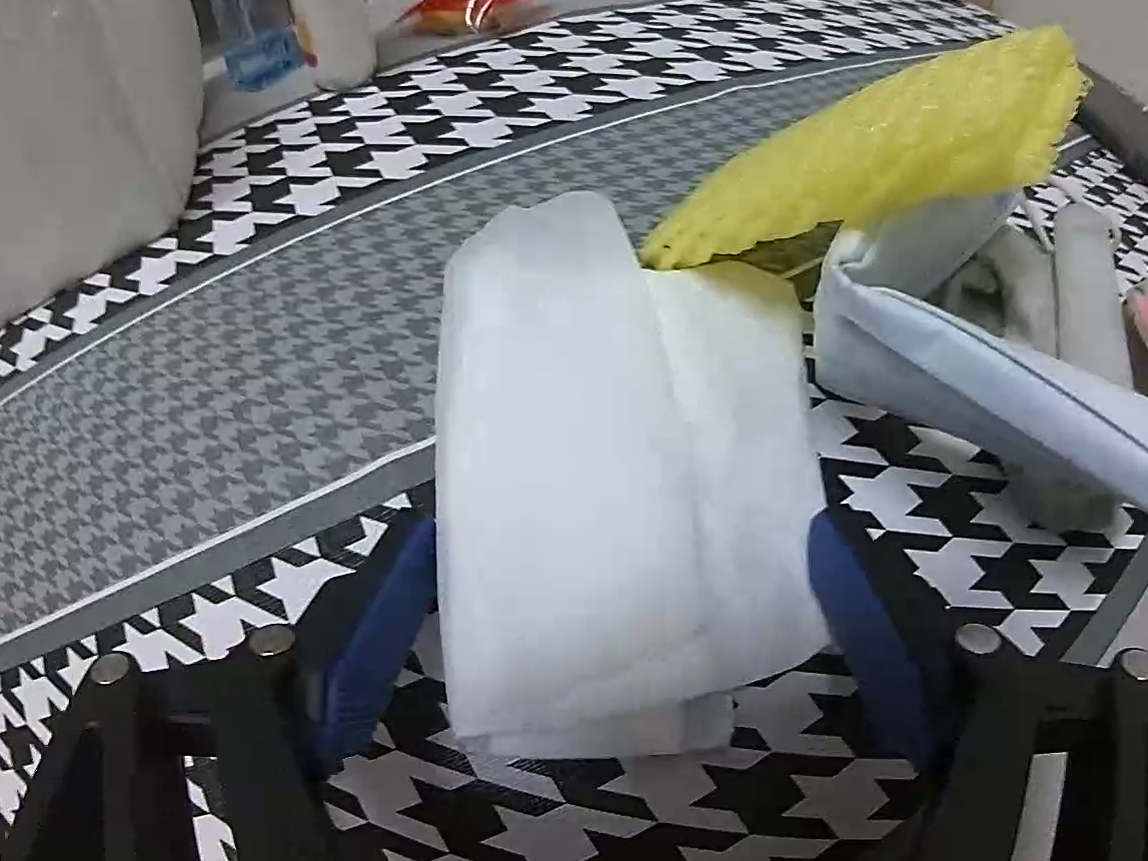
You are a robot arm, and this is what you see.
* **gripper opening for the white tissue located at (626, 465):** 3 in.
